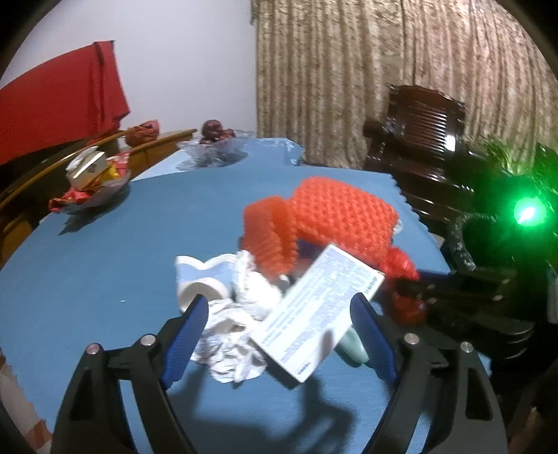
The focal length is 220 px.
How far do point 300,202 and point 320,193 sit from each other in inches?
0.87

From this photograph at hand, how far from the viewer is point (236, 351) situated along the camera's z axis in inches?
5.87

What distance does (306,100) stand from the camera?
192.5 centimetres

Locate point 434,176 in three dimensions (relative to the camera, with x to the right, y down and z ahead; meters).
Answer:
(0.959, -0.377, 1.024)

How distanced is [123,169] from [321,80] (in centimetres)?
206.3

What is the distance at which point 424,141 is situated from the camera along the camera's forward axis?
1.308 metres

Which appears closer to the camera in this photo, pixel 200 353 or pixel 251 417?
pixel 251 417

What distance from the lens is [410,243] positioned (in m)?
0.292

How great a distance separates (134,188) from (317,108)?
2010mm

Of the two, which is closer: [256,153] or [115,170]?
[115,170]

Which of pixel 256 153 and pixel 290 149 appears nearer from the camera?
pixel 256 153

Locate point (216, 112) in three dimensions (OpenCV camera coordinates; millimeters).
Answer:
(-632, -1259, 1823)

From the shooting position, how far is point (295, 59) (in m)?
1.691

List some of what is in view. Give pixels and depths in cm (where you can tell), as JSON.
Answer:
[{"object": "blue table", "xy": [87, 279]}, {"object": "dark wooden chair", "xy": [419, 140], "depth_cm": 133.3}, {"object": "white printed carton", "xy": [314, 314], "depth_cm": 14.8}, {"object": "orange foam net", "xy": [335, 217]}, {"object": "tipped white cup", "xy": [199, 283], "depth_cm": 18.1}]

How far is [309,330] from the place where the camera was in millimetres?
143

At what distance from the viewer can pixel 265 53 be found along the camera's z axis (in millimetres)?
1805

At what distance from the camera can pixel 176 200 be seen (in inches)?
17.39

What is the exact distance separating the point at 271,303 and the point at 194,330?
9.2cm
